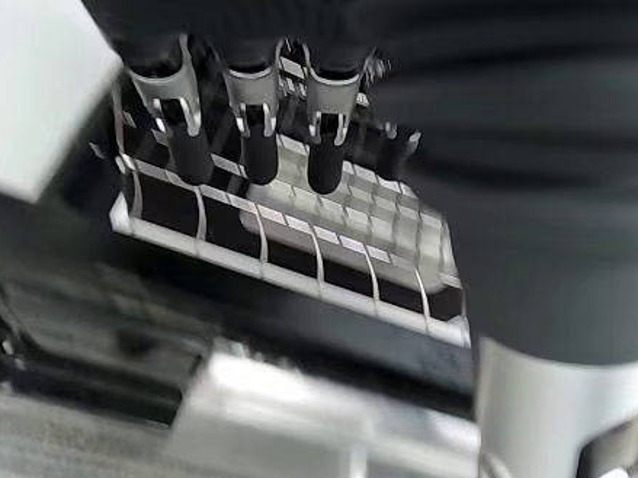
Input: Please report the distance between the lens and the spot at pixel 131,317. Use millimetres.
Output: 162 millimetres.
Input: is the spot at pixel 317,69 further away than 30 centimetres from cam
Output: No.
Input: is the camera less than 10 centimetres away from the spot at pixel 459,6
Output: Yes.
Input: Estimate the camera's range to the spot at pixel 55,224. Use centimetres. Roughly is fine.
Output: 16 centimetres.
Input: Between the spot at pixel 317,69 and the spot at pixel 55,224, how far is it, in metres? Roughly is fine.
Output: 0.10 metres.
